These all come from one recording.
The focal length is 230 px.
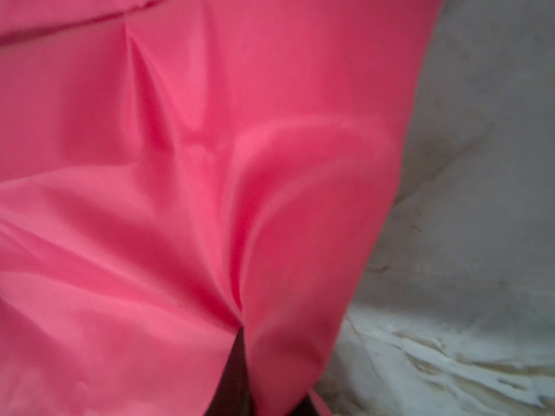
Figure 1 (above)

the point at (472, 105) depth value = 3 inches
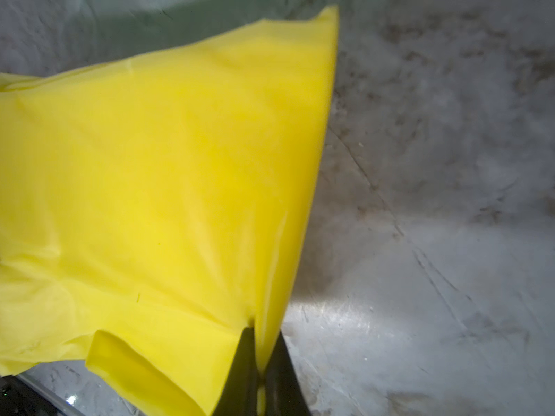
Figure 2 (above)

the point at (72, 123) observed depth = 5 inches
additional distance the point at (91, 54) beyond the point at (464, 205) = 3 inches
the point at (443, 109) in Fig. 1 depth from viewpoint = 3 inches
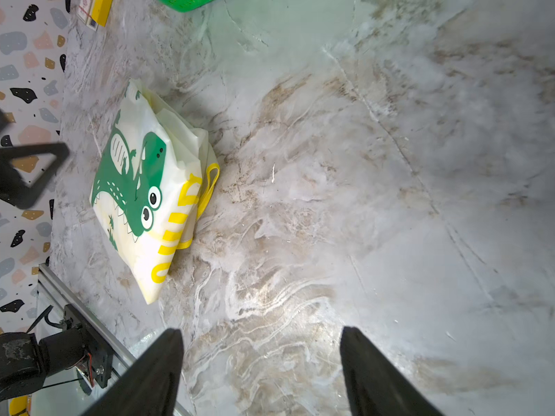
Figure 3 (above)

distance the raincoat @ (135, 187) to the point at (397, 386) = 11 inches
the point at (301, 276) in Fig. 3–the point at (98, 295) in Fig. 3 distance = 17 inches
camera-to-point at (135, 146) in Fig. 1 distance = 3 inches
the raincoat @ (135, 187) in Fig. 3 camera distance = 10 inches
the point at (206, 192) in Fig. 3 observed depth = 11 inches
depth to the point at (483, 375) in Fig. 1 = 4 inches
